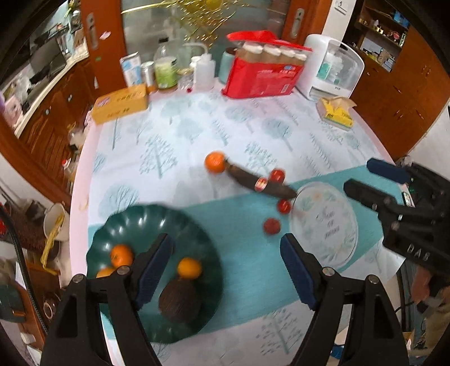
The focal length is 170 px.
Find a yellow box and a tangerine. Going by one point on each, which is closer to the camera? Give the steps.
Yellow box: at (121, 104), depth ≈ 39.0 cm
Tangerine: at (215, 162), depth ≈ 32.8 cm
Compare the depths: 32.8 < 39.0
Closer: tangerine
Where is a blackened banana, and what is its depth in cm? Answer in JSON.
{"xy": [247, 180], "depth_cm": 32.1}
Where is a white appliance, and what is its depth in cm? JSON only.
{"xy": [332, 67], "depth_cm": 46.8}
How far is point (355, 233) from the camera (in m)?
0.320
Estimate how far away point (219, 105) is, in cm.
47.4
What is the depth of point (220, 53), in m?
0.491
